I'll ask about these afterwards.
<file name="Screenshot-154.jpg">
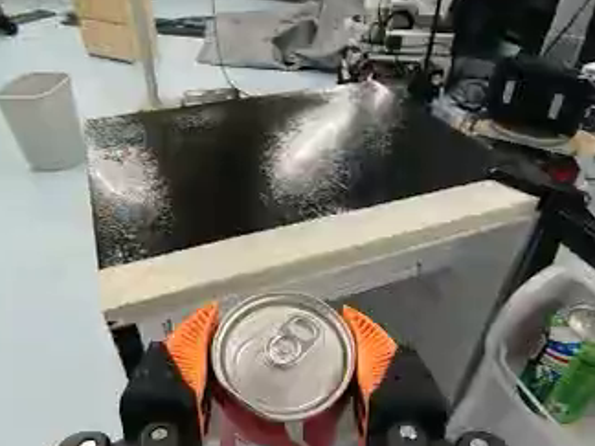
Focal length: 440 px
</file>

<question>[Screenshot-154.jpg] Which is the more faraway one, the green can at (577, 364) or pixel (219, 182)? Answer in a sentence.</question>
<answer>The more distant is pixel (219, 182).</answer>
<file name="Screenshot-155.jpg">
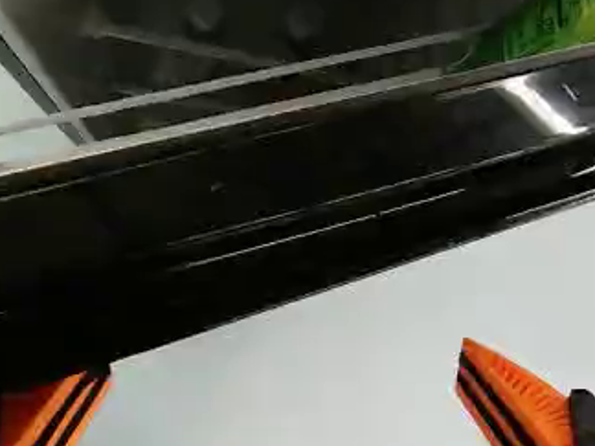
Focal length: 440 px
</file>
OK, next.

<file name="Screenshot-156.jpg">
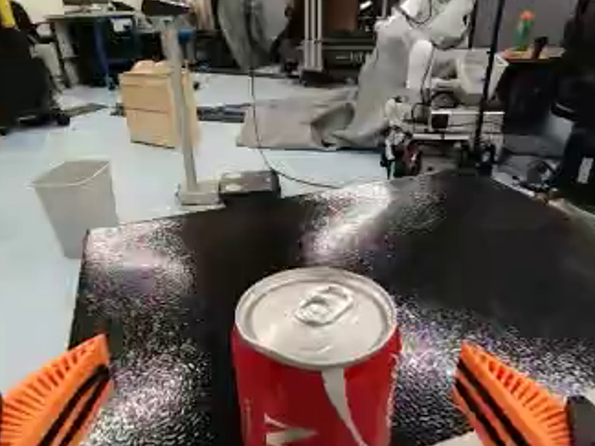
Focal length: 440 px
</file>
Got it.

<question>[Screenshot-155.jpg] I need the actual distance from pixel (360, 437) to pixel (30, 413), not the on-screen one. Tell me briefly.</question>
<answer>Somewhere around 89.4 cm.</answer>
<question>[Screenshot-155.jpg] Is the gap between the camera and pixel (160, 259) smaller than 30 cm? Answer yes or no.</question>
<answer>yes</answer>
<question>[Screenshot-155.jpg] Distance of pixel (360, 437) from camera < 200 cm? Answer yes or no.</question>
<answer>yes</answer>
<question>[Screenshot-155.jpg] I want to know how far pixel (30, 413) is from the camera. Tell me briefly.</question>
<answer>Maybe 12.6 cm.</answer>
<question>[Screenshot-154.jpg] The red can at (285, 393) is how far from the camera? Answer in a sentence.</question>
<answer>I'd estimate 15.6 cm.</answer>
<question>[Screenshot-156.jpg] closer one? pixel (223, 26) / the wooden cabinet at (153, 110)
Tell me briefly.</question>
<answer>Closer: the wooden cabinet at (153, 110)</answer>
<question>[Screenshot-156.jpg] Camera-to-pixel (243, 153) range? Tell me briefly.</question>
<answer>Approximately 345.1 cm.</answer>
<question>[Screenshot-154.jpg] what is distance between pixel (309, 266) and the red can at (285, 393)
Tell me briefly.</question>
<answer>Roughly 22.8 cm.</answer>
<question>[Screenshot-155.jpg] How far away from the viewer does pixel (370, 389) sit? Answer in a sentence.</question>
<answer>I'd say 91.5 cm.</answer>
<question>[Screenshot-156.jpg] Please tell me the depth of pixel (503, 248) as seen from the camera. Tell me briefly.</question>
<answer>Looks like 39.3 cm.</answer>
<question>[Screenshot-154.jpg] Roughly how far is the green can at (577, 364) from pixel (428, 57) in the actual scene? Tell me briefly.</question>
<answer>Around 223.3 cm.</answer>
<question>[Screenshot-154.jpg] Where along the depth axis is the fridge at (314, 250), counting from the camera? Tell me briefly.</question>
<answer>Depth: 38.7 cm.</answer>
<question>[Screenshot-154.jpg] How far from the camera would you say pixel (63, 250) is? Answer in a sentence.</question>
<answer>It's 164.5 cm away.</answer>
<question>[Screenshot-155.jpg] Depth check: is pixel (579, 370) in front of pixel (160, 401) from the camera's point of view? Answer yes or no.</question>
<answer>no</answer>
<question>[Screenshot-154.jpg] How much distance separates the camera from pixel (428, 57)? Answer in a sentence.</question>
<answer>The camera is 234.8 cm from pixel (428, 57).</answer>
